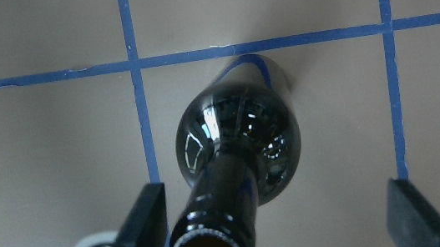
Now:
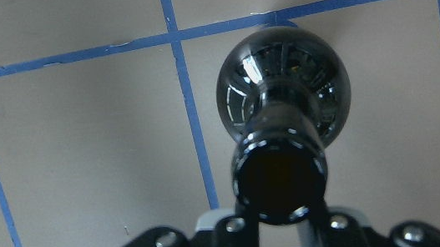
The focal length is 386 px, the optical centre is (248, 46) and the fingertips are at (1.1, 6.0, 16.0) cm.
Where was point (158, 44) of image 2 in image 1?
[117, 71]
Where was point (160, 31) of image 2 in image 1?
[121, 58]
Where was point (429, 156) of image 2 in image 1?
[374, 189]
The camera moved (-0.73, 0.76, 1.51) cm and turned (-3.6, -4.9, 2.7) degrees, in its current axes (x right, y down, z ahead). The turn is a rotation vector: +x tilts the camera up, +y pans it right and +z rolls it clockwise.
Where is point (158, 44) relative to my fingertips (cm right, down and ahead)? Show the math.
In image 1: (117, 71)
Lens distortion: small
Corrected for the turn = (117, 71) rotated by (3.6, 4.9, -2.7) degrees = (154, 52)
Shift in y = 52 - 44 = 8 px, too small to triangulate
Depth ~ 37.1 cm
Right of the camera = (x - centre x) * depth / focal length = (158 - 248) * 37.1 / 386 = -8.7 cm
Down from the camera = (y - centre y) * depth / focal length = (44 - 46) * 37.1 / 386 = -0.2 cm
From the fingertips = (right, down, depth) - fingertips = (-8.7, -0.2, 37.1) - (1.1, 6.0, 16.0) = (-9.8, -6.2, 21.1) cm
Between the fingers? no
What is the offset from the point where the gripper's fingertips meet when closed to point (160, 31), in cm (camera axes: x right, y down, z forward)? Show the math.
In image 1: (121, 58)
Lens distortion: small
Corrected for the turn = (121, 58) rotated by (3.6, 4.9, -2.7) degrees = (157, 39)
Shift in y = 39 - 31 = 8 px, too small to triangulate
Depth ~ 36.8 cm
Right of the camera = (x - centre x) * depth / focal length = (160 - 248) * 36.8 / 386 = -8.4 cm
Down from the camera = (y - centre y) * depth / focal length = (31 - 46) * 36.8 / 386 = -1.4 cm
From the fingertips = (right, down, depth) - fingertips = (-8.4, -1.4, 36.8) - (1.1, 6.0, 16.0) = (-9.5, -7.4, 20.8) cm
Between the fingers? no
